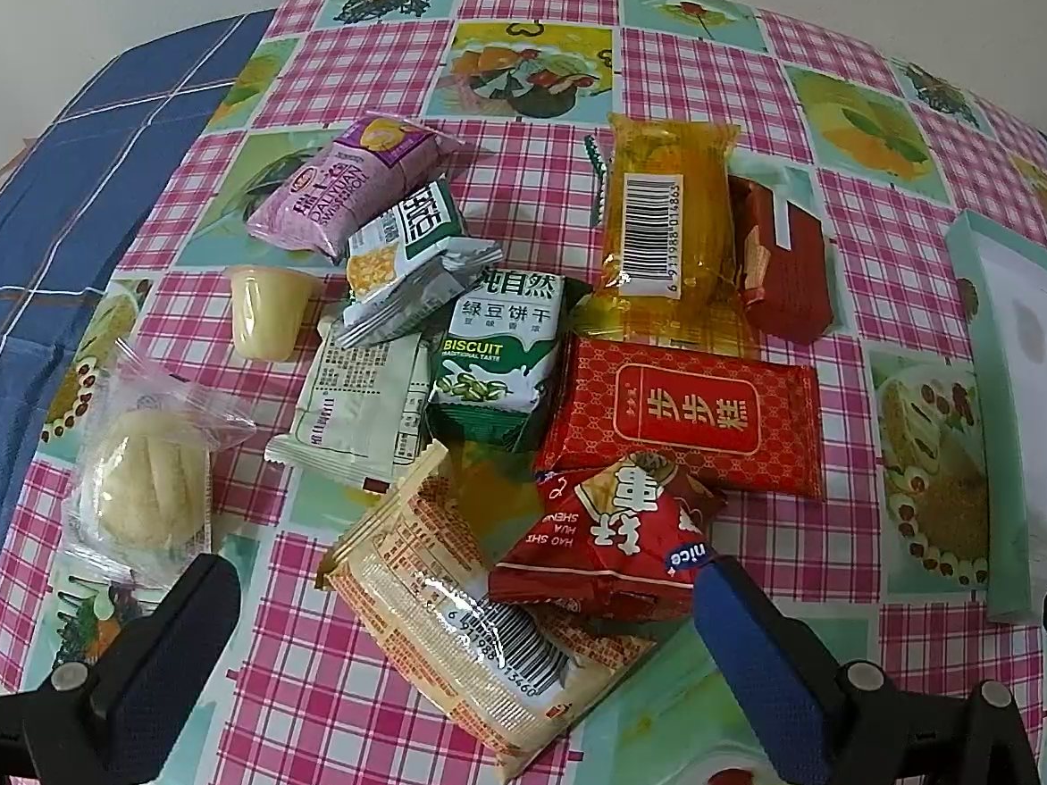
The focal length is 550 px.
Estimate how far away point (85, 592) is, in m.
0.197
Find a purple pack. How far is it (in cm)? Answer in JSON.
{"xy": [346, 184], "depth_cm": 23.8}
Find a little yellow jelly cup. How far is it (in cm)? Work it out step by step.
Pixel: (270, 313)
Edges: (272, 362), (275, 267)
Span in the image = √((275 − 272)² + (362 − 267)²) = 95 px
Real span ≈ 4.0 cm
Distance from the camera = focal length × real span ÷ span in the image = 550 × 4.0 ÷ 95 = 23.2 cm
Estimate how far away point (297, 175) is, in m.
0.249
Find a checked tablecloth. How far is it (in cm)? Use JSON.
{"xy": [377, 774], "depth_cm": 15.3}
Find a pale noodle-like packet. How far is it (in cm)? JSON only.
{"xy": [475, 640], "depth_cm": 14.1}
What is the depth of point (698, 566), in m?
0.136
